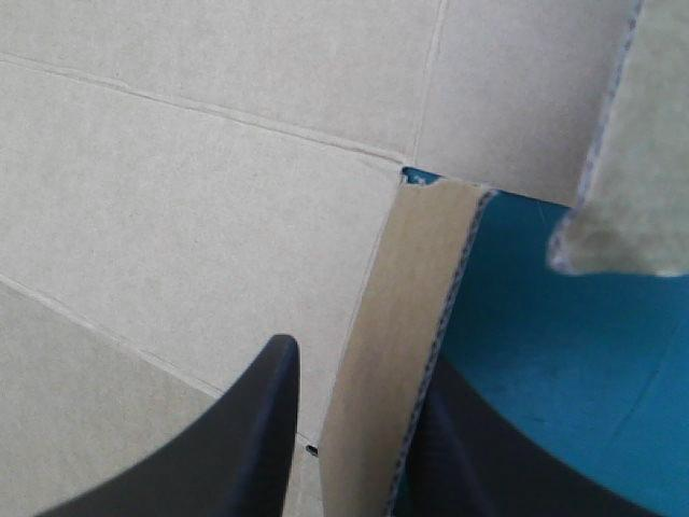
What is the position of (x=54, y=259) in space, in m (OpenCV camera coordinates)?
(-0.138, 0.012, 0.256)

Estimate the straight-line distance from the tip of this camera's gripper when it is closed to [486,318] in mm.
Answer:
62

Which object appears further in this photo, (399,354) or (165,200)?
(165,200)

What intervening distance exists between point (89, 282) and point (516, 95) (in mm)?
200

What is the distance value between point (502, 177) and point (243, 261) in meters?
0.102

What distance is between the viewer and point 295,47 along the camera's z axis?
18.6 centimetres

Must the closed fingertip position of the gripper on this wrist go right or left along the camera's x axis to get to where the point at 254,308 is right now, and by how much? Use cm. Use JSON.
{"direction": "left", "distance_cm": 3.6}

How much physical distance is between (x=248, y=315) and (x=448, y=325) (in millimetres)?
79

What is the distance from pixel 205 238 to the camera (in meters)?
0.214

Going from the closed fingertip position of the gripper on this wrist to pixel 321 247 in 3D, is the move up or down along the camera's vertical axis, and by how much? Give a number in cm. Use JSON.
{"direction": "up", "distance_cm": 2.7}

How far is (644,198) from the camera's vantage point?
14.2 cm

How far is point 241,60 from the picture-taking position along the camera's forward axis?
19.7 centimetres

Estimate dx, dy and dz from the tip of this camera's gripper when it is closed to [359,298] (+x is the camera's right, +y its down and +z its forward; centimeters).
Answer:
(0.4, -1.0, 6.1)

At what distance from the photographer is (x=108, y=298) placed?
0.793 feet

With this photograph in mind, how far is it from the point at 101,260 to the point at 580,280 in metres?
0.198

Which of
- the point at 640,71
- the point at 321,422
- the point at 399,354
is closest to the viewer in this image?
the point at 399,354

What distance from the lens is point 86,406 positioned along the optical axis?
0.257m

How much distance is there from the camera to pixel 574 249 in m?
0.152

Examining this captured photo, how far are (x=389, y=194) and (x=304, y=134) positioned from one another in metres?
0.039

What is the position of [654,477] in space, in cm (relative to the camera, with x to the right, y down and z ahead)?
(8.7, 6.8, 15.0)

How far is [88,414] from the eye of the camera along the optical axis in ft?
0.843

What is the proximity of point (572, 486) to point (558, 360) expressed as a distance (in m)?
0.098

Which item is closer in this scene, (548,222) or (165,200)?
(548,222)

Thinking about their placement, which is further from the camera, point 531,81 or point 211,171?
point 211,171

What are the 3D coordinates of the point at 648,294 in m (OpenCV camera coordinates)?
(0.083, 0.017, 0.145)

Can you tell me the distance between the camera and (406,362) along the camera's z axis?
0.108 metres

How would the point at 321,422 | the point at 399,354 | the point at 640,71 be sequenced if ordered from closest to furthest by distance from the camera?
the point at 399,354
the point at 640,71
the point at 321,422
